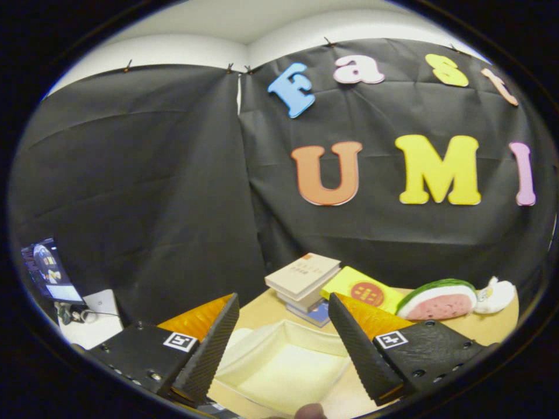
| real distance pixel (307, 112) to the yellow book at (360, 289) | 35 inches. |
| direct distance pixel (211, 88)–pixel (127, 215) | 36 inches. |
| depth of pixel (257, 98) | 36 inches. |
